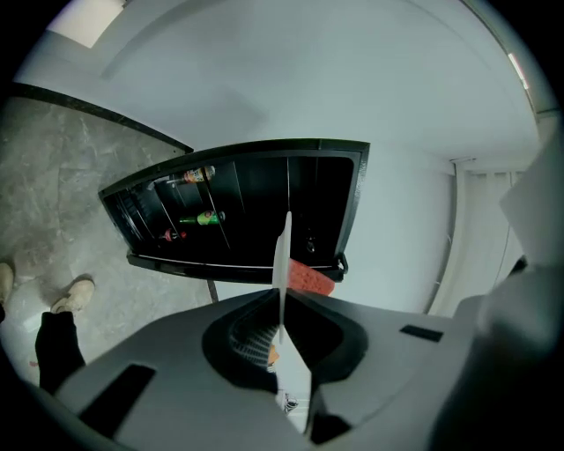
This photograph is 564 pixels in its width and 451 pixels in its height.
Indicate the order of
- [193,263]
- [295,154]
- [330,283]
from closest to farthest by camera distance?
[330,283] → [295,154] → [193,263]

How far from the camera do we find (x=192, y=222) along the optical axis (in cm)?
54.2

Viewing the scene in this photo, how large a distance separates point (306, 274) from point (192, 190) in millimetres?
635

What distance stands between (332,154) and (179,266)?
2.084ft

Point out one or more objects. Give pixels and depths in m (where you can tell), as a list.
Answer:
- fridge [237,211]
- plate [280,256]
- wedge [311,278]: 0.142 m

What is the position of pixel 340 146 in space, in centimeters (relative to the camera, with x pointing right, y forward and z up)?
(12.0, 23.9, 16.3)

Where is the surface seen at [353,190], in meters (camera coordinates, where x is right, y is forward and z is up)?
(0.170, 0.290, 0.082)

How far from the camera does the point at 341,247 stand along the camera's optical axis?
0.391m

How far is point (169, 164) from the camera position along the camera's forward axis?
0.272 metres

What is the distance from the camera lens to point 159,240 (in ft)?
1.734

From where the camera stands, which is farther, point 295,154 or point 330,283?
point 295,154

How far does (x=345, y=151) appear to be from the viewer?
0.245m

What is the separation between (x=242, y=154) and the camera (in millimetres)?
257

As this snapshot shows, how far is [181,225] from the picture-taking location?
54.3 centimetres

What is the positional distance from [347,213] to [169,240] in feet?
2.444

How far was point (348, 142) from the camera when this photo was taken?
0.233m
